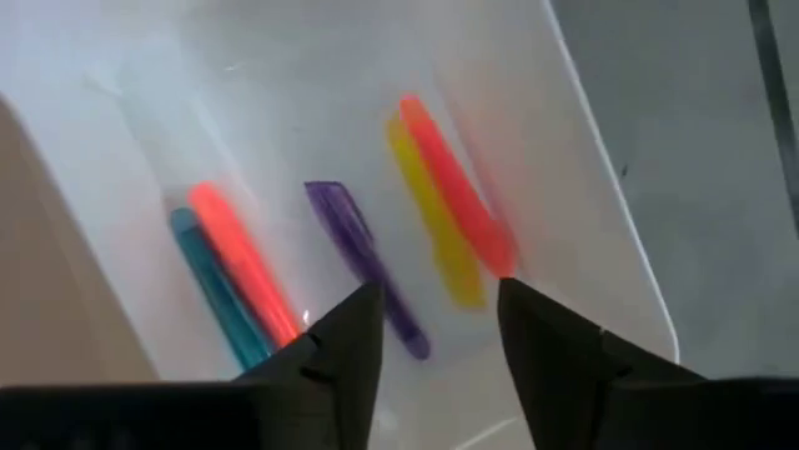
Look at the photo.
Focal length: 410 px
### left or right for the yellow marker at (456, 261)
Right.

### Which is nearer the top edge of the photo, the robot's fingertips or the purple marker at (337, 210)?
The purple marker at (337, 210).

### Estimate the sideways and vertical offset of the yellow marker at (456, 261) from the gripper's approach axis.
0.4 in right; 0.8 in down.

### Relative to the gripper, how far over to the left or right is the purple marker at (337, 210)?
1.5 in left.

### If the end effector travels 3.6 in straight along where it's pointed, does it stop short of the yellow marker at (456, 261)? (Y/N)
N.

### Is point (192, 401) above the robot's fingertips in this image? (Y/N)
N.

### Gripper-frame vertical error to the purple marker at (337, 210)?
0.1 in up.

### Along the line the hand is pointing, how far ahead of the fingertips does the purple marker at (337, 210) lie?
2.5 in.

